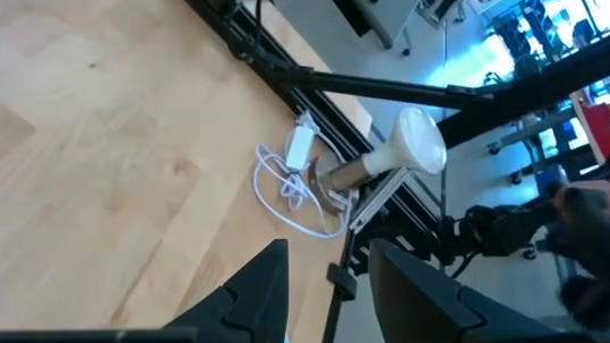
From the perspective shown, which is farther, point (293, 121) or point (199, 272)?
point (293, 121)

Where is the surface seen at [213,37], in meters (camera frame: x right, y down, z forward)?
(-0.127, -0.183, 0.507)

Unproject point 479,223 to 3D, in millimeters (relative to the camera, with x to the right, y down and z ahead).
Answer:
(322, 97, 682)

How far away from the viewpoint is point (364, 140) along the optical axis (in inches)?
26.25

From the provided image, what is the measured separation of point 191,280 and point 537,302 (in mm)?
3660

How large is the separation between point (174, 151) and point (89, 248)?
0.14m

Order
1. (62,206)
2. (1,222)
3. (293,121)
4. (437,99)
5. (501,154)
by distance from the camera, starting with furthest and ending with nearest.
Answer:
(501,154) → (293,121) → (437,99) → (62,206) → (1,222)

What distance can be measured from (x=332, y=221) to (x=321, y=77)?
21.0 cm

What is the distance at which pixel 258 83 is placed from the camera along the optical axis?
542 mm

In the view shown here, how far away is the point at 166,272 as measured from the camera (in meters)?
0.33

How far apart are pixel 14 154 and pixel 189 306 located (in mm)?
192

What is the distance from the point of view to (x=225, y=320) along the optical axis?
0.196 ft

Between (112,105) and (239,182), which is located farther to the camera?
(239,182)

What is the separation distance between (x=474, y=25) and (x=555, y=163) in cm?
186.1

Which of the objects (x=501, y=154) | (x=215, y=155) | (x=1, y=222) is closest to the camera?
(x=1, y=222)

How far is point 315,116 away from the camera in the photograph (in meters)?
0.59

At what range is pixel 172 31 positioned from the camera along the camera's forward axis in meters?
0.46

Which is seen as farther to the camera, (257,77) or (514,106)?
(257,77)

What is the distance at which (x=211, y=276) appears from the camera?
0.36 meters

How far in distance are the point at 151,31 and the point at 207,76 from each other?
8.2 centimetres

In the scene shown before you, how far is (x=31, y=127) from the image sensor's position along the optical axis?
29.6cm

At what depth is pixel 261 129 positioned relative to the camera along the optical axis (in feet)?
1.66

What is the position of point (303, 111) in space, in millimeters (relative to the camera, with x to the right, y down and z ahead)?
(-2, -92, 573)
